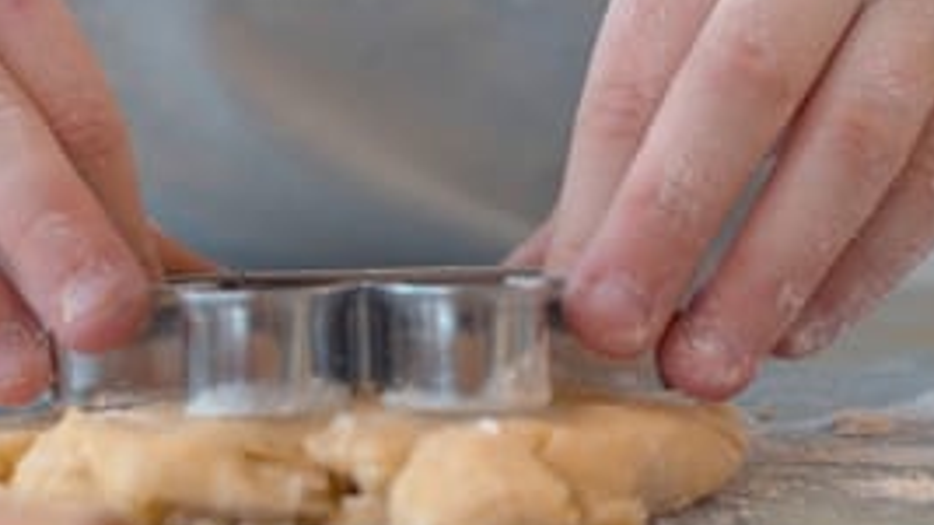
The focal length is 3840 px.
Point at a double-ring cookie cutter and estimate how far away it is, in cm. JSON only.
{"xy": [351, 348], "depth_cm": 55.9}
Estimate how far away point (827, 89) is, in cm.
57.7
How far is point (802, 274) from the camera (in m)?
0.572
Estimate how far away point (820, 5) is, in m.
0.570
